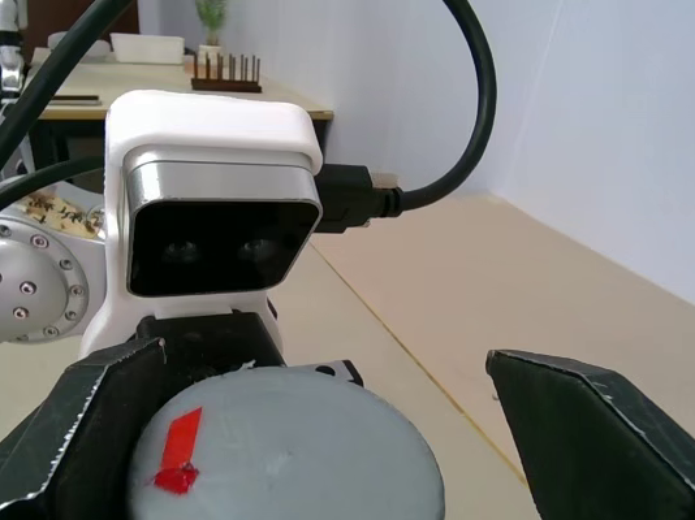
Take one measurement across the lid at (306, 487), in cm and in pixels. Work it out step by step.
Actual size ~ 4.4 cm
Opposite edges: (133, 458), (442, 510)
Apparent size = sqrt((442 - 133)**2 + (510 - 458)**2) = 313 px
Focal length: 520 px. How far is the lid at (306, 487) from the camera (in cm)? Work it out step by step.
Distance from the camera = focal length * actual size / apparent size = 520 * 4.4 / 313 = 7.3 cm
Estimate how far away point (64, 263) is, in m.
0.20
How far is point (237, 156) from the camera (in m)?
0.11
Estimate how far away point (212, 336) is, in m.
0.14
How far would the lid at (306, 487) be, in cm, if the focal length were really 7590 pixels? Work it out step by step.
Distance from the camera = focal length * actual size / apparent size = 7590 * 4.4 / 313 = 106.7 cm
